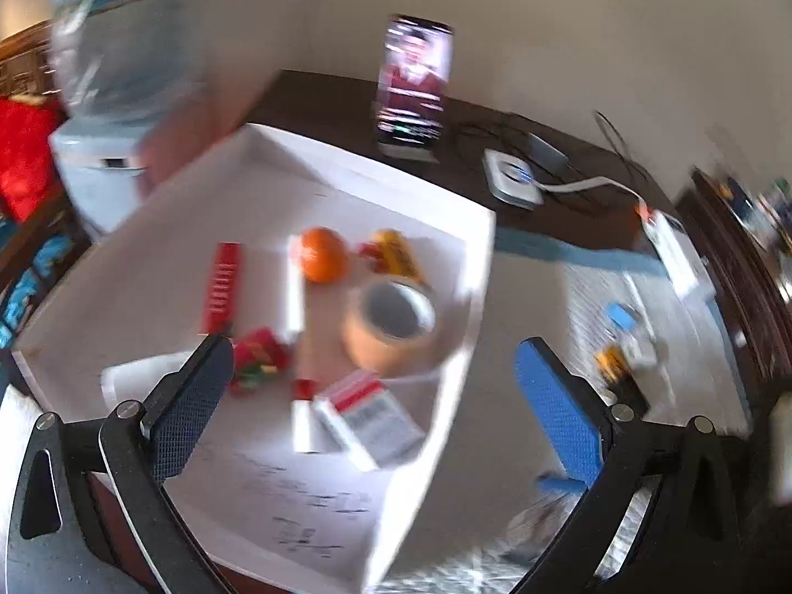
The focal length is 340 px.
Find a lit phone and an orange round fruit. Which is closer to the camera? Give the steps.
Lit phone: at (415, 81), depth: about 36.1 cm
Orange round fruit: at (324, 255), depth: about 23.0 cm
Compare the depths: 23.0 < 36.1
Closer: orange round fruit
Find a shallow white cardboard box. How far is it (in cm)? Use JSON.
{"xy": [481, 241], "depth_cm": 27.1}
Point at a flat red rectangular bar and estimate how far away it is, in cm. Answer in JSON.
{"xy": [223, 287], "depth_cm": 21.9}
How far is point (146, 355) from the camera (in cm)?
18.2
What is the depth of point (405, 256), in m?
0.268
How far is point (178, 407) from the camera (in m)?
0.069
